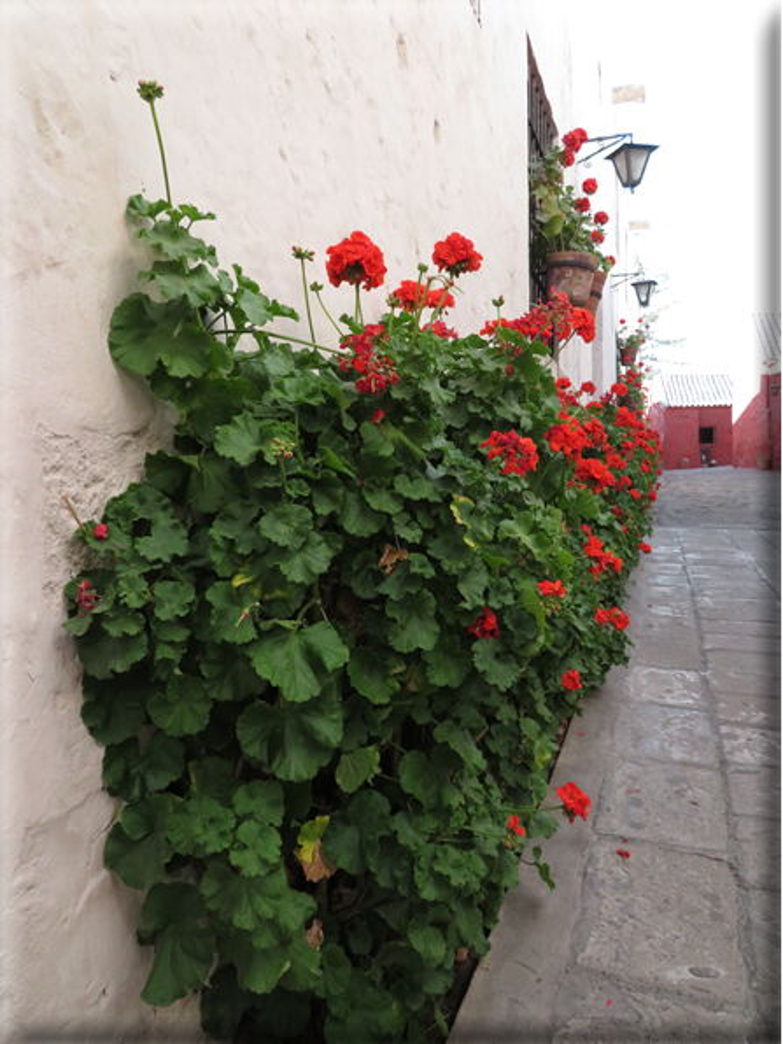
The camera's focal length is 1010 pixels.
the depth at the point at (105, 719)? Round it. Tell me briefly.

The point at (105, 719) lies at roughly 135cm from the camera.

Estimate how far the plant stem at pixel (162, 151) lies from the potted plant on ledge at pixel (568, 226) in the physical scene. Round it. Answer in a sentence.

Measured point to point, the potted plant on ledge at pixel (568, 226) and the plant stem at pixel (162, 151) are 245cm apart.

Could you work out the distance between the point at (169, 48) and the geranium plant at pixel (345, 631)? Round it. Answer in a sentence.

The real-world distance between the point at (169, 48) and the geranium plant at pixel (345, 631) is approximately 89cm.

Can you tell me which is farther away, the potted plant on ledge at pixel (568, 226) or the geranium plant at pixel (345, 631)? Answer in a sentence.

Comparing the potted plant on ledge at pixel (568, 226) with the geranium plant at pixel (345, 631), the object at greater depth is the potted plant on ledge.

In terms of distance from the camera, does the point at (508, 740) exceed the point at (95, 705)?

Yes.

what is distance between the point at (95, 705) and the point at (508, 740)
Round it. Answer in a sentence.

The point at (508, 740) lies at a distance from the point at (95, 705) of about 69cm.

From the camera, how far is the plant stem at pixel (162, 151)? Round it. Tell me briefly.

The depth of the plant stem at pixel (162, 151) is 138cm.

Quick one: depth of the point at (169, 48)? Round it. Use a full sentence.

The camera's distance to the point at (169, 48) comes out to 148cm.

